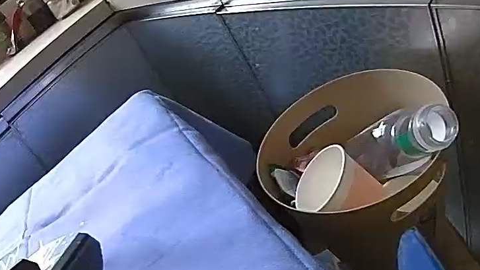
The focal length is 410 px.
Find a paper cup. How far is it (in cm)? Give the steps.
Position in the image: (334, 183)
Edges: (315, 212), (359, 166)
Span in the image = sqrt((359 - 315)^2 + (212 - 166)^2) = 64 px
Physical span: about 6.2 cm
Depth = focal length * physical span / span in the image = 410 * 6.2 / 64 = 39.7 cm
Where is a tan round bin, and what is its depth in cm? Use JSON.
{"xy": [363, 236], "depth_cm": 37.6}
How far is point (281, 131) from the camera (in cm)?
50.4
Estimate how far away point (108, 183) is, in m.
0.474
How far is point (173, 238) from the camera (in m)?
0.352
